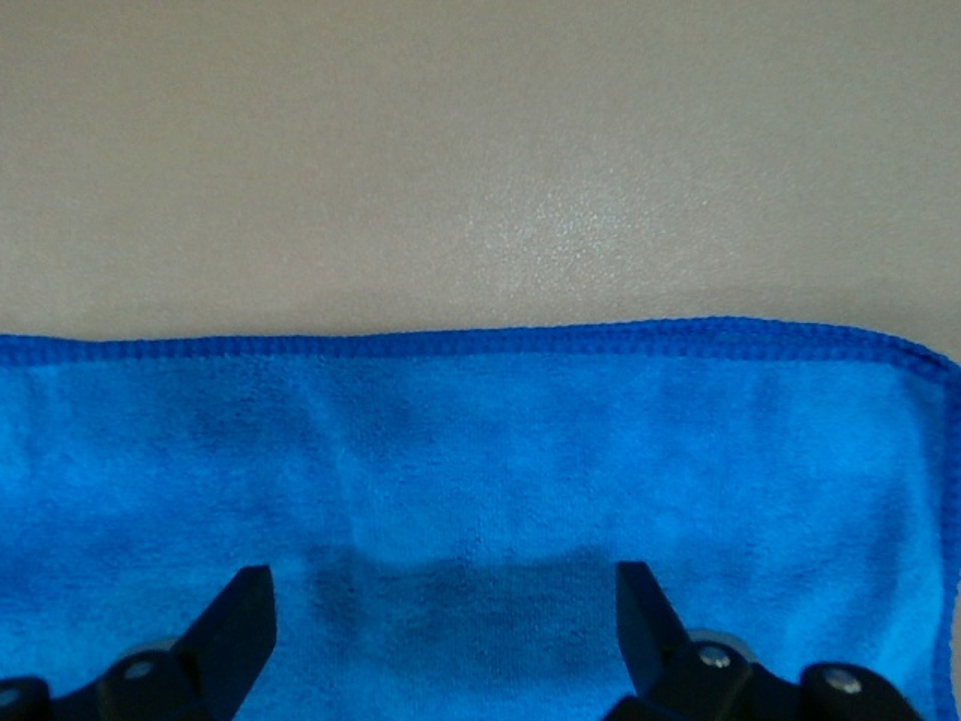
Reaching the towel located at <442, 491> means the fingers travel 0.1 centimetres to the left, 2.5 centimetres up and 0.3 centimetres back.
